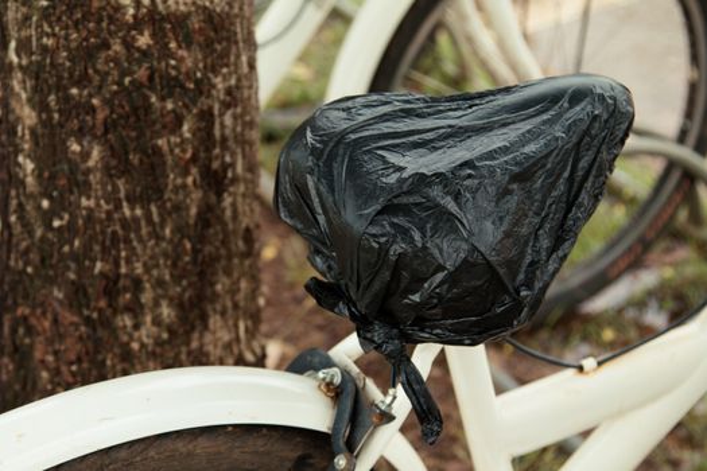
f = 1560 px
<question>What's the camera's distance to the bicycle seat cover? Give it in metres. Answer in a sentence.</question>
<answer>Its depth is about 1.12 m.</answer>
<question>What's the camera's distance to the point at (202, 120)? Give it in metres. Answer in a sentence.</question>
<answer>Its depth is about 1.40 m.</answer>
<question>What's the camera's distance to the point at (472, 393)? Give it in metres. Answer in a sentence.</question>
<answer>Its depth is about 1.30 m.</answer>
<question>What's the camera's distance to the point at (151, 273)? Give it in metres. Answer in a sentence.</question>
<answer>Its depth is about 1.44 m.</answer>
<question>What's the camera's distance to the point at (59, 343)? Give it in metres. Answer in a sentence.</question>
<answer>Its depth is about 1.46 m.</answer>
